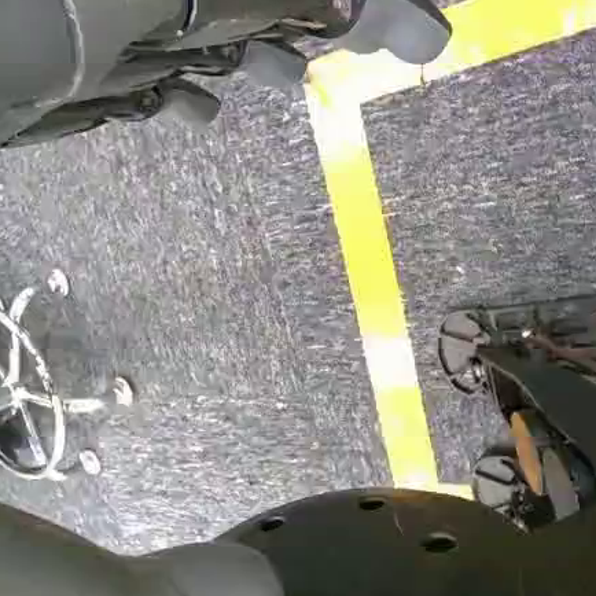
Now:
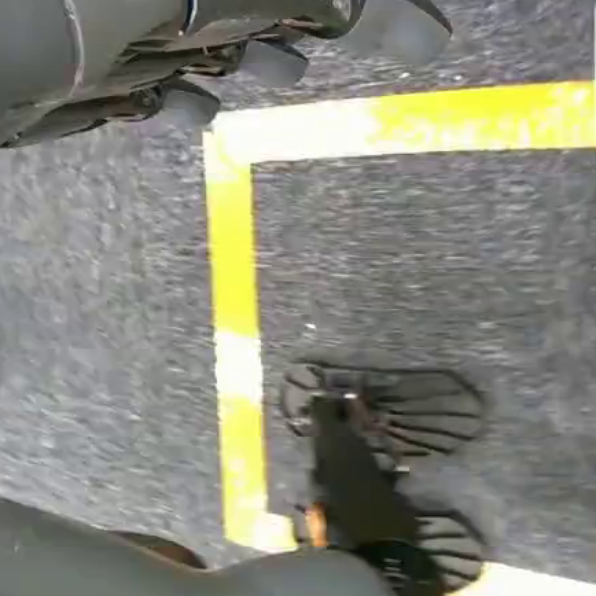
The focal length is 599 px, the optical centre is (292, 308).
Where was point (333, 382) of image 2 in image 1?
[498, 325]
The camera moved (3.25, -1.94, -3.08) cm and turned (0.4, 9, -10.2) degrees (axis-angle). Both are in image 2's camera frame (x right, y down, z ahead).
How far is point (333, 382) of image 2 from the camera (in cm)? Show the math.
In image 1: (498, 325)
Lens distortion: small
Corrected for the turn = (498, 325) rotated by (-0.4, -9, 10.2) degrees = (392, 355)
Disparity in x = 392 - 333 = 59 px
Pixels from centre = 392 - 292 = 100 px
Depth = (focal length · move right - pixels from centre · move ahead) / disparity = (599 · 3.25 - 100 · (-3.08)) / 59 = (1946.75 - (-308)) / 59 = 2254.75 / 59 = 38.2 cm
